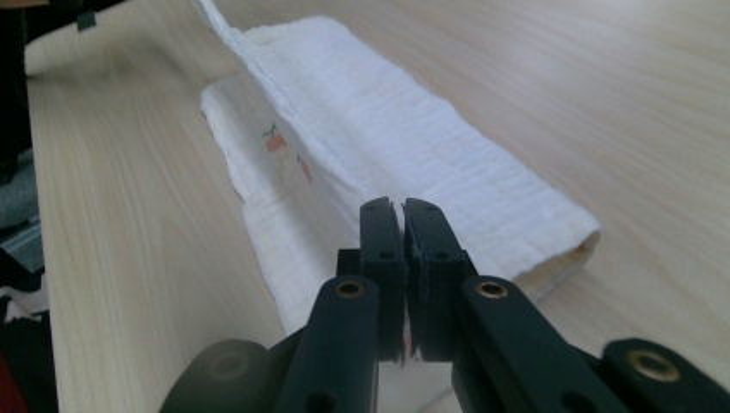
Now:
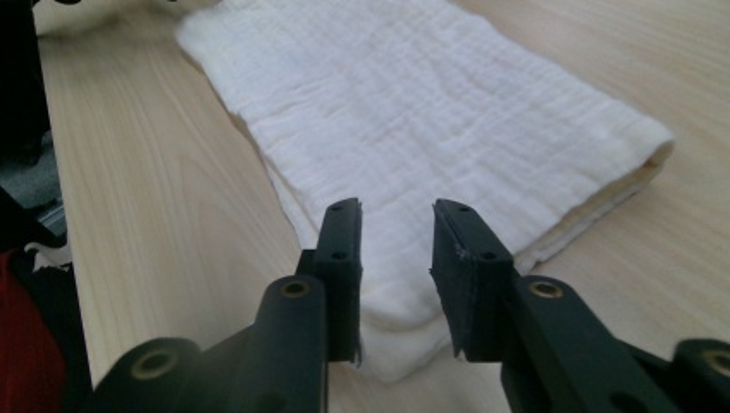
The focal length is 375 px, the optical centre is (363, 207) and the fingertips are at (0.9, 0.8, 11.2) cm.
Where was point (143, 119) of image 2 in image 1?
[129, 180]
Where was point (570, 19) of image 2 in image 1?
[524, 109]
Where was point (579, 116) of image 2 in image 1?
[527, 196]
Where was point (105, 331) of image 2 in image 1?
[80, 401]
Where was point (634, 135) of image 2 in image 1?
[572, 220]
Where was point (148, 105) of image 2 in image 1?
[135, 167]
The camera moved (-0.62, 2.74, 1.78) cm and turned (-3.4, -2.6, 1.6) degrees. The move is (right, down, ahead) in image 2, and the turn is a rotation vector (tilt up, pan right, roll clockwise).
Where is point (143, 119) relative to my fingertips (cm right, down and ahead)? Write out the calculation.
Same point in image 1: (129, 180)
Lens distortion: small
Without the rotation = (129, 180) rotated by (3.4, 2.6, -1.6) degrees = (150, 165)
Parallax in y = 165 - 119 = 46 px
Pixels from centre = 165 - 207 = -42 px
Depth = (focal length × move down - pixels from centre × move ahead) / parallax = (375 × 2.74 - (-42) × 1.78) / 46 = (1027.5 - (-74.76)) / 46 = 1102.26 / 46 = 24.0 cm
Right of the camera = (x - centre x) × depth / focal length = (143 - 363) × 24.0 / 375 = -14.1 cm
Down from the camera = (y - centre y) × depth / focal length = (119 - 207) × 24.0 / 375 = -5.6 cm
From the fingertips = (right, down, depth) - fingertips = (-14.1, -5.6, 24.0) - (0.9, 0.8, 11.2) = (-15.0, -6.4, 12.8) cm
Between the fingers? no
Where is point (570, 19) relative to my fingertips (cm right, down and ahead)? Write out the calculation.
Same point in image 1: (524, 109)
Lens distortion: small
Without the rotation = (524, 109) rotated by (3.4, 2.6, -1.6) degrees = (544, 78)
Parallax in y = 78 - 19 = 59 px
Pixels from centre = 78 - 207 = -129 px
Depth = (focal length × move down - pixels from centre × move ahead) / parallax = (375 × 2.74 - (-129) × 1.78) / 59 = (1027.5 - (-229.62)) / 59 = 1257.12 / 59 = 21.3 cm
Right of the camera ≈ 11.9 cm
Down from the camera ≈ -10.8 cm
From the fingertips = (right, down, depth) - fingertips = (11.9, -10.8, 21.3) - (0.9, 0.8, 11.2) = (11.0, -11.6, 10.1) cm
Between the fingers? no
